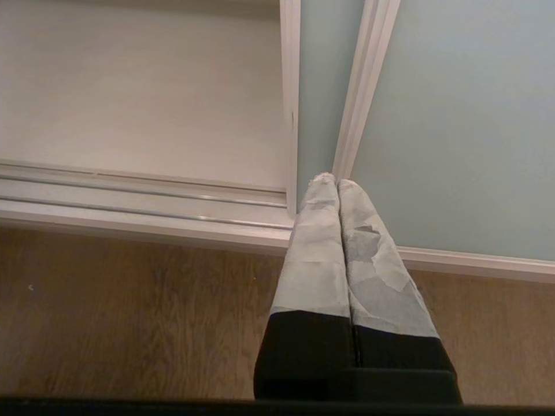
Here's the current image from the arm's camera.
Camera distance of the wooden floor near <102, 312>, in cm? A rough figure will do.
69 centimetres
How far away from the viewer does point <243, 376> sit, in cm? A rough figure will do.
64 centimetres
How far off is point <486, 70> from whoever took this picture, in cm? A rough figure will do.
27 centimetres
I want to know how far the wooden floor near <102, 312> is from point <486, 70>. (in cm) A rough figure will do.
70 centimetres
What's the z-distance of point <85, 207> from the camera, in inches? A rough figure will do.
28 inches
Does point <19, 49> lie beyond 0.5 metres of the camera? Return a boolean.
True
